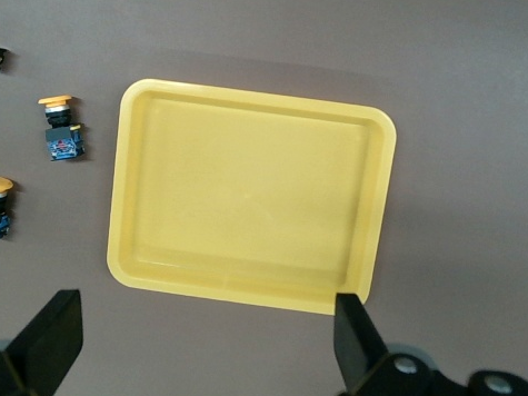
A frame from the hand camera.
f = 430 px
the yellow tray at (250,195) left/right of gripper:
Right.
tool tip to the yellow tray along axis:
38.7 centimeters.
